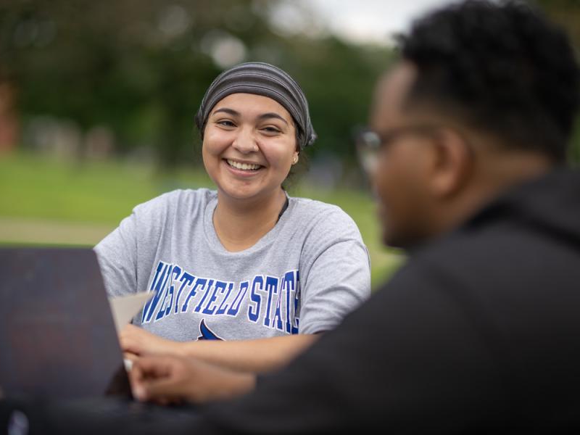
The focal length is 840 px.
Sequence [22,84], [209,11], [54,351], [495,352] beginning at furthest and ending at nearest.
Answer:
[22,84] > [209,11] > [54,351] > [495,352]

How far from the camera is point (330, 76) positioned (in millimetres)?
57543

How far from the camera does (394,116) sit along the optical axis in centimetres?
147

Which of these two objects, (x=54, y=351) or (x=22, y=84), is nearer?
(x=54, y=351)

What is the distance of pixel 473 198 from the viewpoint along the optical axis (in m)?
1.42

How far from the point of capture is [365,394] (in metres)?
1.12

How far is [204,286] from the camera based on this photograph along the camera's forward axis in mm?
2705

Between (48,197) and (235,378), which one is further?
(48,197)

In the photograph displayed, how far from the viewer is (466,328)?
3.65 ft

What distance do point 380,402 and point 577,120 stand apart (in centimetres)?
73

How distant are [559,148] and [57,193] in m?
25.9

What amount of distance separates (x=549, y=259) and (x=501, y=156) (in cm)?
25

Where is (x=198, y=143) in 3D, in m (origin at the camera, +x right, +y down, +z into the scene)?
(-0.35, -0.28, 3.24)

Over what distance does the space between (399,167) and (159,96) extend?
37.5 m

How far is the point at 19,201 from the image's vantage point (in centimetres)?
2169

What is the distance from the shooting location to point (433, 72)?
1417 mm

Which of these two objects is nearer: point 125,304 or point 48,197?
point 125,304

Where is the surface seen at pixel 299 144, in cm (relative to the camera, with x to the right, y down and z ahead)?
(3, -26, 303)

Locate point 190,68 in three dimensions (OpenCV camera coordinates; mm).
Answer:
(-4226, -6316, 35633)

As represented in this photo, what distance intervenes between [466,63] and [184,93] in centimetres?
3692

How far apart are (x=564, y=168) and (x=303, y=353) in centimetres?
52

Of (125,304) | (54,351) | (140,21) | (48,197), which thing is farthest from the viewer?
(48,197)

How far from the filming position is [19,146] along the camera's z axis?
7723 cm
